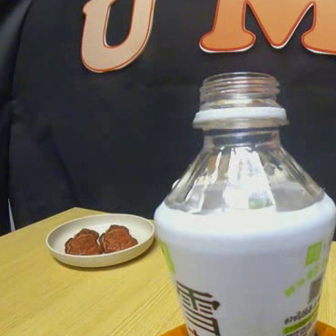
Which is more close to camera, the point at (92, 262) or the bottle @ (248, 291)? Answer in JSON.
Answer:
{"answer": "bottle @ (248, 291)"}
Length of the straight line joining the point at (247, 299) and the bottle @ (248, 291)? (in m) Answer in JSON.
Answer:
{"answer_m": 0.004}
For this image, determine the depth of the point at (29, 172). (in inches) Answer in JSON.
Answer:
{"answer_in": 39.8}
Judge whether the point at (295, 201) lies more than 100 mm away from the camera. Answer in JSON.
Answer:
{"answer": false}
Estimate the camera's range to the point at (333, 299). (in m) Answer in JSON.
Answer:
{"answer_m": 0.274}
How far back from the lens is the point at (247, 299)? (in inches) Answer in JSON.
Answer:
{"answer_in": 2.9}
